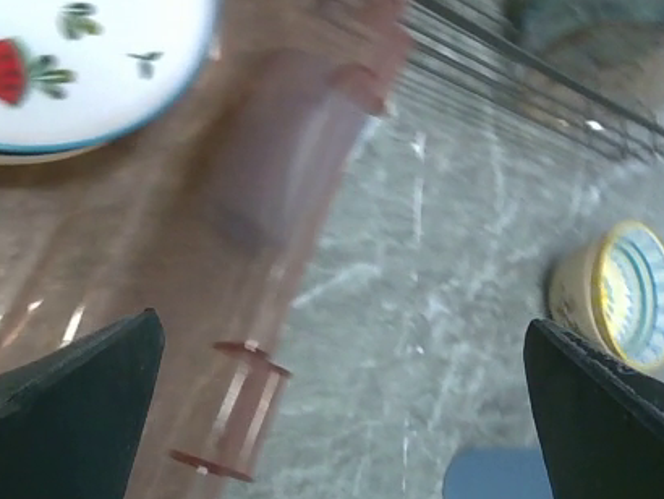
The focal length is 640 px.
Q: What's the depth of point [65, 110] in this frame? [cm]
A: 32.1cm
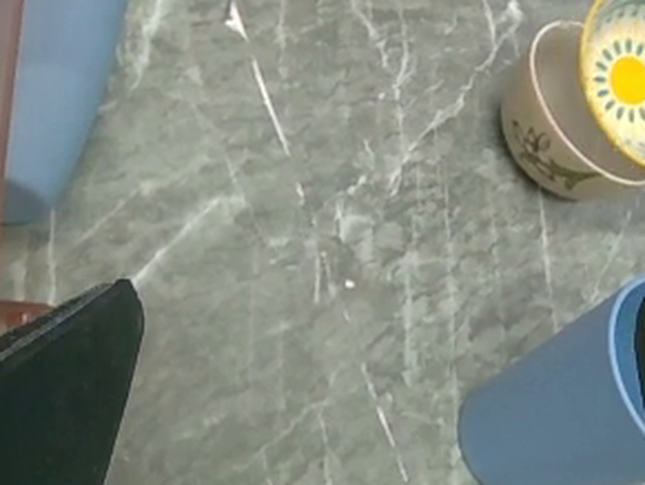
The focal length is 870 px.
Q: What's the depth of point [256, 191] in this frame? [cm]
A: 45.0cm
